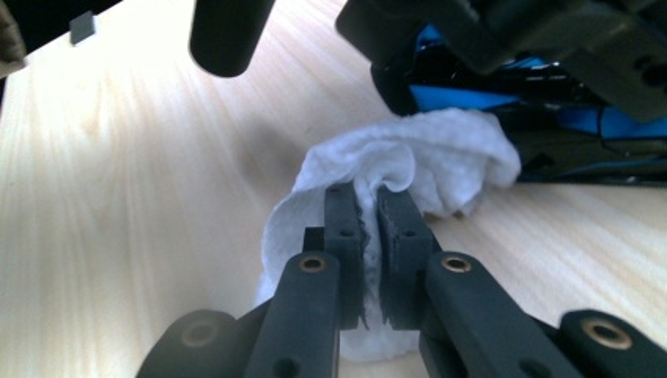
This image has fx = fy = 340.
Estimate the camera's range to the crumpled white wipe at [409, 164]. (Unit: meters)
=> 0.085m.
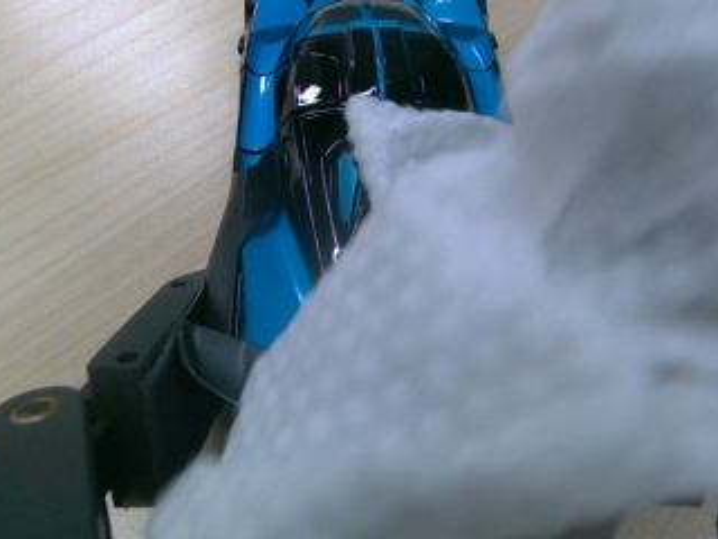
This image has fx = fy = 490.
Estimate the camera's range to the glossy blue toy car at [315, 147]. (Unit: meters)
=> 0.087m.
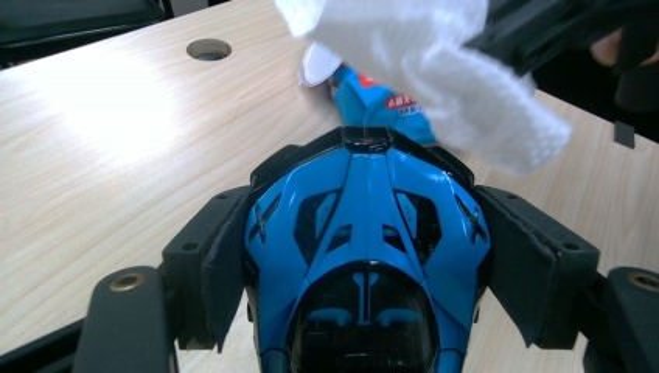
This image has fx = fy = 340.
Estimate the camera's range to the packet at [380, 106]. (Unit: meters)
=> 0.280m.
